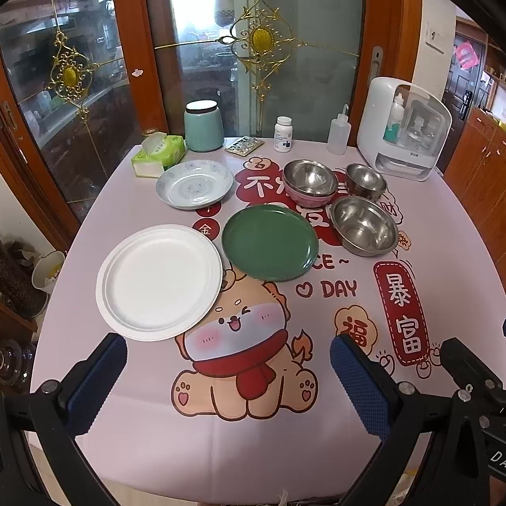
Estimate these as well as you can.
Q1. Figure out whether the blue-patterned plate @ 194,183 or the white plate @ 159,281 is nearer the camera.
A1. white plate

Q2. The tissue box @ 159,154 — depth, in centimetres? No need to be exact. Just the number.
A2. 56

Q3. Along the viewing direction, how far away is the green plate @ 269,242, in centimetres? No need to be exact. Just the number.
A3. 44

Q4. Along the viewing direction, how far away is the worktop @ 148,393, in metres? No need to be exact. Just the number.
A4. 0.31

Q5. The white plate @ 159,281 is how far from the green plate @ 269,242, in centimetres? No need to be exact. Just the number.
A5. 21

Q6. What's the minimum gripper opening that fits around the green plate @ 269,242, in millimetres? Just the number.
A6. 177

